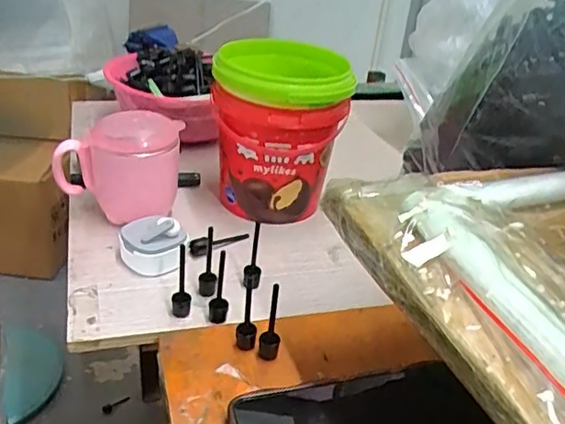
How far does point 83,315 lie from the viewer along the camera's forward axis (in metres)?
0.443

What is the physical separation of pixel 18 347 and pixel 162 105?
3.144 ft

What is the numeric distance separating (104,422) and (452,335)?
1113mm

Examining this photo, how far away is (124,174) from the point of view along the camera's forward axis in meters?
0.517

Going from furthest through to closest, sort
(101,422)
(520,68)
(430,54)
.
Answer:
(101,422) → (430,54) → (520,68)

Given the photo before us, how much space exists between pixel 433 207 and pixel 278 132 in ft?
0.740

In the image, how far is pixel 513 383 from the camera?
232 mm

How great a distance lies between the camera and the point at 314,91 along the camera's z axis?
510 mm

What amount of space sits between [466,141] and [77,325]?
340 mm

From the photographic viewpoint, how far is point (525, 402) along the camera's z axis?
22.4 centimetres

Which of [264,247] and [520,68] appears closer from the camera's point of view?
[520,68]

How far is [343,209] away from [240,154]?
210 mm

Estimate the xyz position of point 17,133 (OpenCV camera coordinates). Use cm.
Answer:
(-66.1, -19.6, 143.7)

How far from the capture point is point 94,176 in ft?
1.728

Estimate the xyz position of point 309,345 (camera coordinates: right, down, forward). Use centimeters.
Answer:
(2.0, 10.0, 43.2)

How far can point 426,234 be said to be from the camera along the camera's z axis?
311 millimetres

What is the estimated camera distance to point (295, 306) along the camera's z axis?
1.561 ft

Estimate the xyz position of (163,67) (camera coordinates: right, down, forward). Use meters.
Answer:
(-0.145, -0.176, 0.702)

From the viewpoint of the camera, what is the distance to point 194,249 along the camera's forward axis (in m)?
0.517

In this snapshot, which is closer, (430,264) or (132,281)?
(430,264)

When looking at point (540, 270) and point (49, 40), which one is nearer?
point (540, 270)

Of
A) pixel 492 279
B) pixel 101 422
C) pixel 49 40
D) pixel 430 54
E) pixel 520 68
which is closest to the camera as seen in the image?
pixel 492 279

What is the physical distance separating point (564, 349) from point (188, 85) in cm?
54.3
